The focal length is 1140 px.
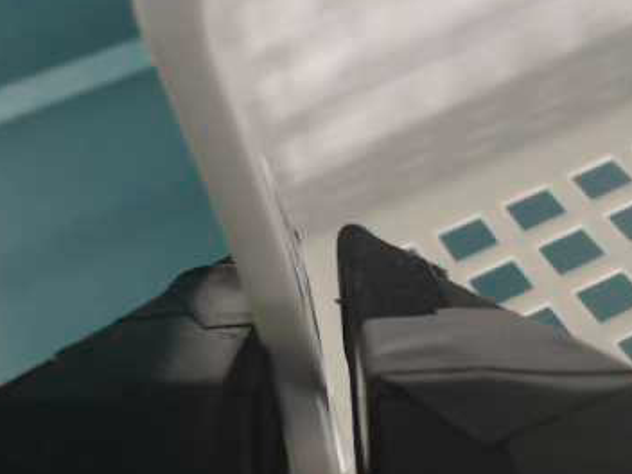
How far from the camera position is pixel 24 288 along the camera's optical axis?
1.581 feet

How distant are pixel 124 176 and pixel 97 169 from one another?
0.012 metres

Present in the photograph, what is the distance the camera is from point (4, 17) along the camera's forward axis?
43.3 centimetres

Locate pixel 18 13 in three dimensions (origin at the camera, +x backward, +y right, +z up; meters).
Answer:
(-0.434, -0.113, 0.085)

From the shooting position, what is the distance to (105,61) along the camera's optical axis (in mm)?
452

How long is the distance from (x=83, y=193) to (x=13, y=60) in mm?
63

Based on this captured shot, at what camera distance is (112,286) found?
49.4 centimetres

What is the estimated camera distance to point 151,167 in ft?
1.563

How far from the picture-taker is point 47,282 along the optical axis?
484 millimetres

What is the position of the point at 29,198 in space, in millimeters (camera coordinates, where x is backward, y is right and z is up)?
(-467, -117, 16)

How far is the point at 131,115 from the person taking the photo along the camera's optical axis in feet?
1.525

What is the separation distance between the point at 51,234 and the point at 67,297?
0.030 metres

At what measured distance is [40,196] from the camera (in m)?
0.468
